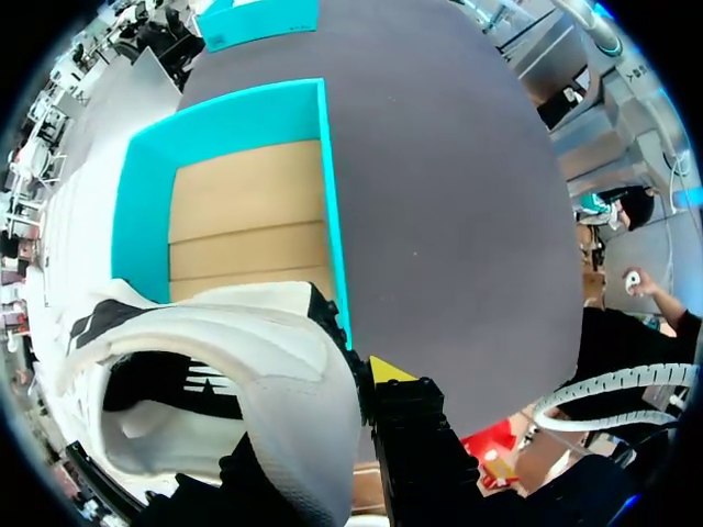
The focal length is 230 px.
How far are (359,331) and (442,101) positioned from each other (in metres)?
0.48

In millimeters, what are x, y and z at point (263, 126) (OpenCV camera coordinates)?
(-127, -209, 279)

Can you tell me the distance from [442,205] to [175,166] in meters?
0.48

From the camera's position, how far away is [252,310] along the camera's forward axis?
9.1cm

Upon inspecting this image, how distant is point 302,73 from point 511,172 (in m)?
0.49

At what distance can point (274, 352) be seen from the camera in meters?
0.07

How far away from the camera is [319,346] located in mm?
82

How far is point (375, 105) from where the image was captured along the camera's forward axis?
35.7 cm

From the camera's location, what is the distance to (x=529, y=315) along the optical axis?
367 mm

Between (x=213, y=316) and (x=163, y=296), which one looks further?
(x=163, y=296)

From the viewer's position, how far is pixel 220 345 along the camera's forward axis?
0.06 m

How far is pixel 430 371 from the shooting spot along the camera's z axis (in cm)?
34.5

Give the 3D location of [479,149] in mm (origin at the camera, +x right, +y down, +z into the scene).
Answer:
(262, -241, 372)

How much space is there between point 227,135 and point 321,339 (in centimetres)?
34.7

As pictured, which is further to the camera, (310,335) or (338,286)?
(338,286)

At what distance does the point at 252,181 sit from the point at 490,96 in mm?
601

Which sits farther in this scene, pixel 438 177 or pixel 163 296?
pixel 438 177

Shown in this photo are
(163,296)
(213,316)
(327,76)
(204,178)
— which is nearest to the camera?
(213,316)

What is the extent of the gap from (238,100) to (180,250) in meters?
0.25

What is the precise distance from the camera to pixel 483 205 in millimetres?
366

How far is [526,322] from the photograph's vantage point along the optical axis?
36.6 cm

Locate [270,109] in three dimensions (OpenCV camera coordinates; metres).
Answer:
(-0.105, -0.212, 0.242)

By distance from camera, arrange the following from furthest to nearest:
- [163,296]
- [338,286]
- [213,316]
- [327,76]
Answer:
[327,76]
[163,296]
[338,286]
[213,316]
